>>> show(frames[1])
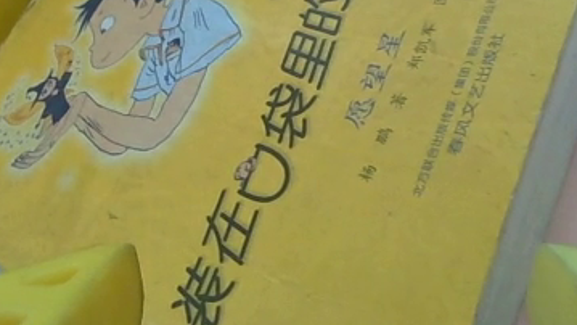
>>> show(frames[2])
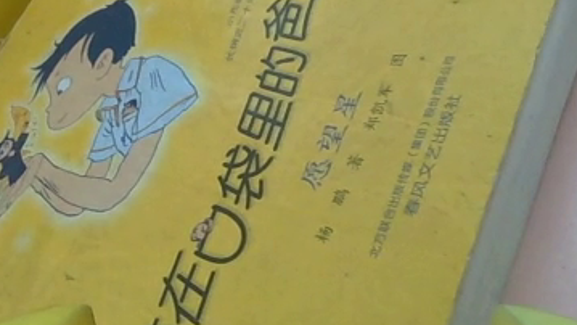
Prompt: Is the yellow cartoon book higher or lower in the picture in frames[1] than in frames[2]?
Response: Higher

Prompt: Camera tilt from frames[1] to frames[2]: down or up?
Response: Up

